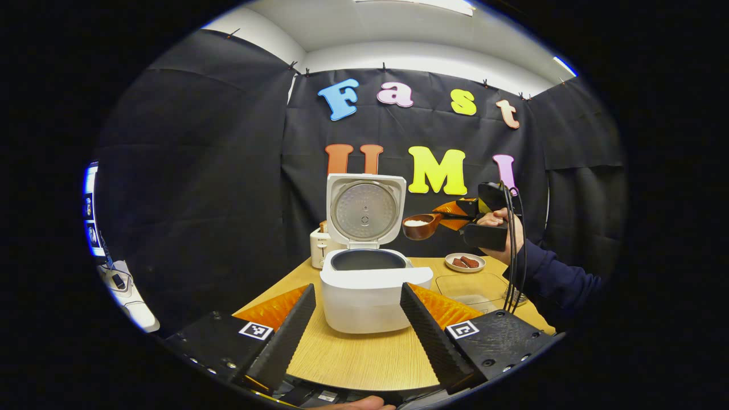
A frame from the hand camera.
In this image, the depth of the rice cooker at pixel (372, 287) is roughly 27.4 cm.
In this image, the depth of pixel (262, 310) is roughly 8.8 cm.
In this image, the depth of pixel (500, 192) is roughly 24.6 cm.
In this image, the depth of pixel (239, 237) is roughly 72.8 cm.
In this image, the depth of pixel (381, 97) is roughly 89.4 cm.
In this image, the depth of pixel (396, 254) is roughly 49.5 cm.
